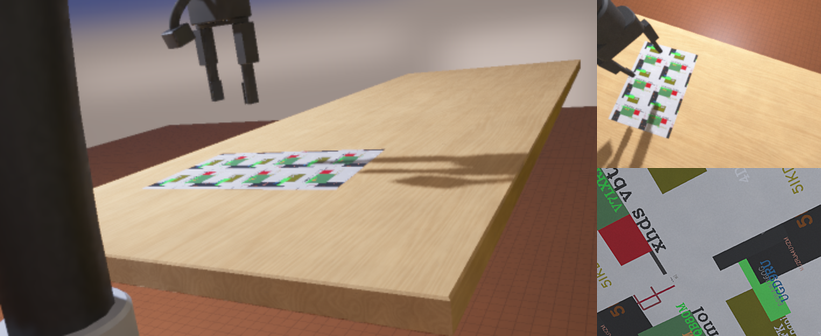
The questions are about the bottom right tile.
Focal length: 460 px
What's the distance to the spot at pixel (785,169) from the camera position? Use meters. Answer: 0.187 m
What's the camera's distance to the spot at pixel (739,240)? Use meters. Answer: 0.199 m
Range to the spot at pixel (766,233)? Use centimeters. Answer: 19.8 cm
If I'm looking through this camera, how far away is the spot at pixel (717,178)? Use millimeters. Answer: 190 mm
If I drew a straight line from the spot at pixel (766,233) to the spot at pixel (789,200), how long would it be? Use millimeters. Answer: 18 mm
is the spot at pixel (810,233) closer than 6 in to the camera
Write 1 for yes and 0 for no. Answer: 0
